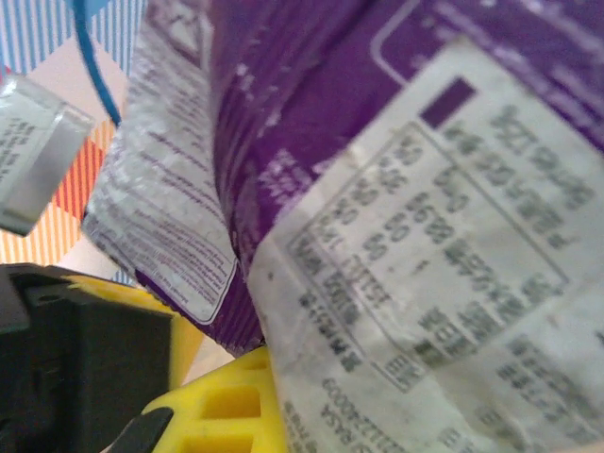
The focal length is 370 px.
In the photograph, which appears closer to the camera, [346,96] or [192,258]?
[346,96]

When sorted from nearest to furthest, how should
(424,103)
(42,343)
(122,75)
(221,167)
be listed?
(424,103)
(221,167)
(42,343)
(122,75)

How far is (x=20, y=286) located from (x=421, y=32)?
149mm

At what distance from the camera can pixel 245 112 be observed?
0.062m

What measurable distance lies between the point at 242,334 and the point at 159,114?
58mm

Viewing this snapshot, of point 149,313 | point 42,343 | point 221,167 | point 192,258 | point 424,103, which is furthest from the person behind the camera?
point 149,313

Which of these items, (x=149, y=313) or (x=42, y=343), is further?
(x=149, y=313)

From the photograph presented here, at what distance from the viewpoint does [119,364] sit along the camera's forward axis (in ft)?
0.433

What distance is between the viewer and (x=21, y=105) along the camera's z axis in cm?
10.6

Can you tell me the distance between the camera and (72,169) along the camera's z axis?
17.73 inches

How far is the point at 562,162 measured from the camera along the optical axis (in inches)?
1.76

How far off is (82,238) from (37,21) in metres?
0.259

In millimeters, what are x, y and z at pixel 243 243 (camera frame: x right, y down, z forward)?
(-10, 3, 66)

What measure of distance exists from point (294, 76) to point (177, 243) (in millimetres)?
57

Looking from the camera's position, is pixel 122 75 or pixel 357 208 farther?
pixel 122 75

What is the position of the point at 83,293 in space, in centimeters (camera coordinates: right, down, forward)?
(-7.5, 2.3, 13.0)

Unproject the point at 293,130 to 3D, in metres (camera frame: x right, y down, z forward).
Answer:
(-0.001, -0.015, 0.057)

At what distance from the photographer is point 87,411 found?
125 millimetres

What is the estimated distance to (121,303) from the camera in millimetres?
133

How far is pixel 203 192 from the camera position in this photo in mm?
87

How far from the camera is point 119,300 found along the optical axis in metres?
0.135

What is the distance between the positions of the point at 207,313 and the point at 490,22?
8.7cm

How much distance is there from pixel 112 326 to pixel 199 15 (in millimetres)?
106
